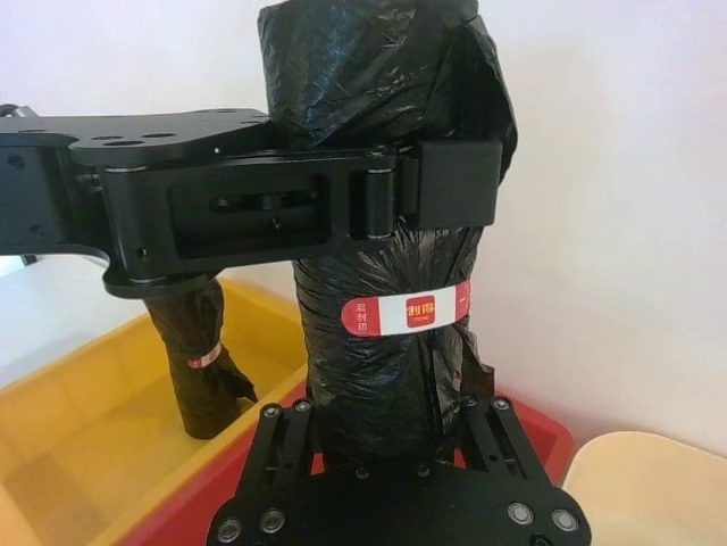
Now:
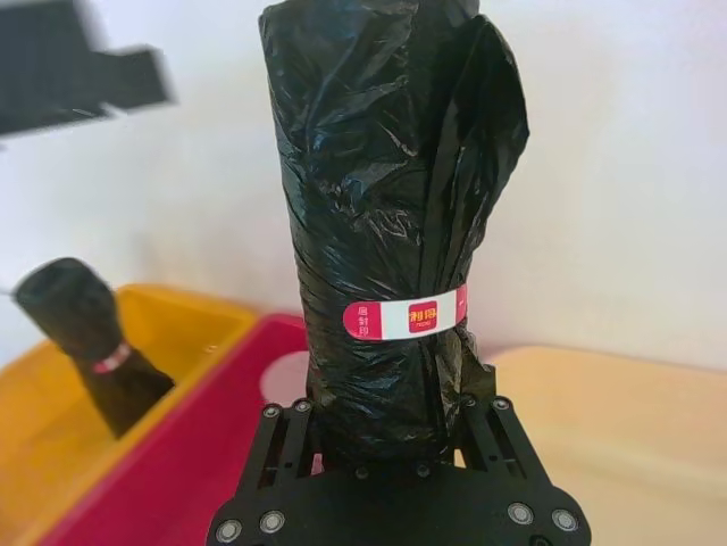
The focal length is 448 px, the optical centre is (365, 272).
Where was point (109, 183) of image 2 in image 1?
hidden
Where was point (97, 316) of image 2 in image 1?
[205, 314]
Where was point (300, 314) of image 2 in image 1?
hidden
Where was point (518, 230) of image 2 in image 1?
[663, 313]
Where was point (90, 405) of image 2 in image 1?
[164, 390]
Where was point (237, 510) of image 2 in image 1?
on the gripper
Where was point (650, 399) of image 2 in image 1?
out of view
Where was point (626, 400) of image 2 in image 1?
out of view
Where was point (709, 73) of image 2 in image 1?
out of view
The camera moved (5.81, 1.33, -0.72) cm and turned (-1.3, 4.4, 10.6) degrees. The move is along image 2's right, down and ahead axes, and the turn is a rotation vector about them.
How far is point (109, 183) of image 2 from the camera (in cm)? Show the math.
In image 1: hidden, so can't triangulate
Depth ≈ 41.1 cm
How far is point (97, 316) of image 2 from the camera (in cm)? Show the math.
In image 1: (205, 314)
Lens distortion: small
Corrected for the turn = (205, 314) rotated by (1.3, -4.4, -10.6) degrees = (176, 338)
Shift in x = 176 - 97 = 79 px
Pixels from centre = 176 - 365 = -189 px
Depth = (focal length · move right - pixels from centre · move ahead) / shift = (448 · 5.81 - (-189) · (-0.72)) / 79 = (2602.88 - 136.08) / 79 = 2466.8 / 79 = 31.2 cm
